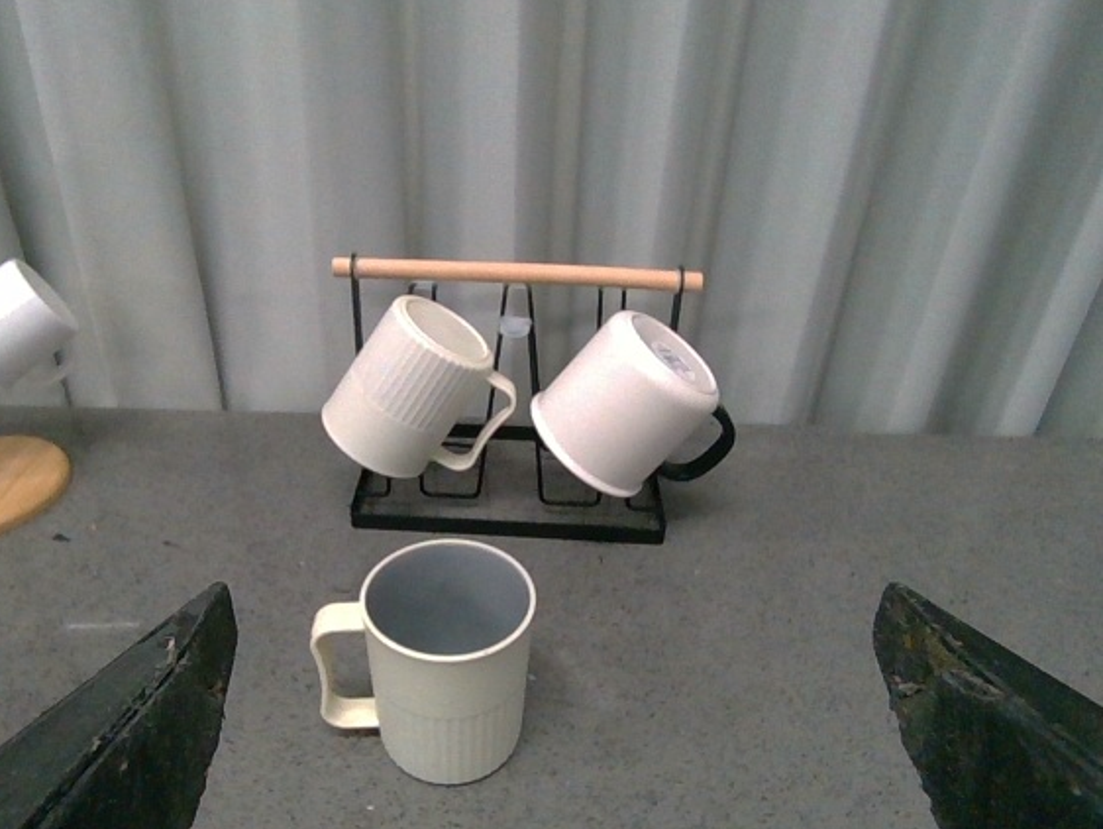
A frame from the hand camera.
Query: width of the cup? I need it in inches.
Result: 4.1 inches.
